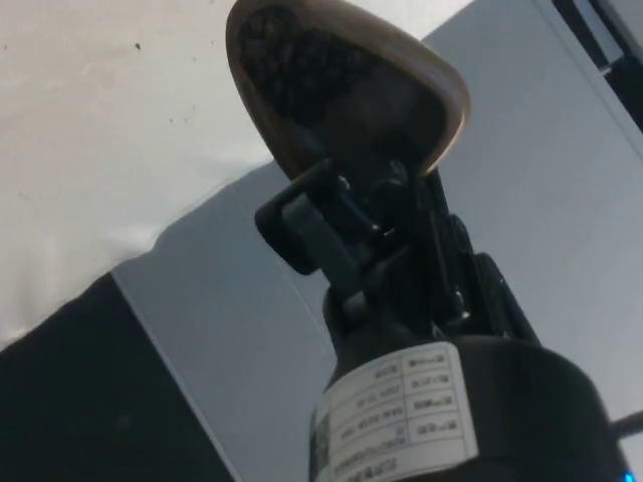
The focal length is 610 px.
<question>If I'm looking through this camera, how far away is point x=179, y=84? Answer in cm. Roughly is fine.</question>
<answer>About 50 centimeters</answer>
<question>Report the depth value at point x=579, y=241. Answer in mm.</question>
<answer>About 1321 millimeters</answer>
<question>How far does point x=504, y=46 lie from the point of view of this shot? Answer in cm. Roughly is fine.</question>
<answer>About 130 centimeters</answer>
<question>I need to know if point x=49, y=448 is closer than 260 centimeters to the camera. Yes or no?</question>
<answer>Yes</answer>
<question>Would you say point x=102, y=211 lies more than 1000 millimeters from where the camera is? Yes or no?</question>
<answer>No</answer>
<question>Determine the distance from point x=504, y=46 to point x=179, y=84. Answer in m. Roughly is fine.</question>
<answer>About 0.99 meters</answer>
